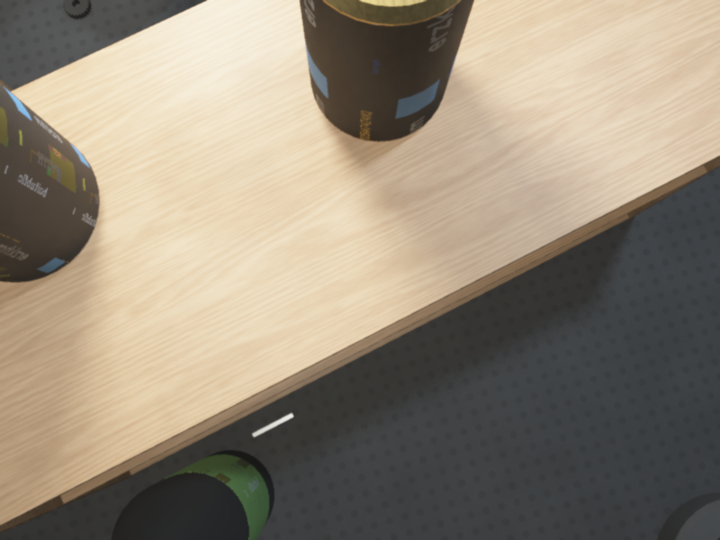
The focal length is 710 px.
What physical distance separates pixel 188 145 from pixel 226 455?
299 millimetres

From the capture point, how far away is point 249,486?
1.652ft

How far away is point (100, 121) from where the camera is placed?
0.35 m

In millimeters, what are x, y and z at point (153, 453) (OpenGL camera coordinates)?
(-133, -118, -458)

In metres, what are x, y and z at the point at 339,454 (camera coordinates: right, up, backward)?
(-0.017, -0.157, -0.607)

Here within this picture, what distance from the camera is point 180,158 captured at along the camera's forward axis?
34.4 cm

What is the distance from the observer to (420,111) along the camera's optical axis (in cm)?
31.6

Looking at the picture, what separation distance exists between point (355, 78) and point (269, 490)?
39.6 centimetres

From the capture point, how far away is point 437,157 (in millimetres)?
345

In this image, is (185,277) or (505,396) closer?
(185,277)

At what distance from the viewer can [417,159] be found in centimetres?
34.5

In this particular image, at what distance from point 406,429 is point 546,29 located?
14.39 inches

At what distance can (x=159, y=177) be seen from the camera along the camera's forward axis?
0.34 m

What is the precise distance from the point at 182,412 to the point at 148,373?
0.02 metres

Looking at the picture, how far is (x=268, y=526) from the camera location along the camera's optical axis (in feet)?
1.96

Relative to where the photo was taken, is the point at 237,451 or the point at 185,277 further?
the point at 237,451

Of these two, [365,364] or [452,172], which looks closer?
[452,172]
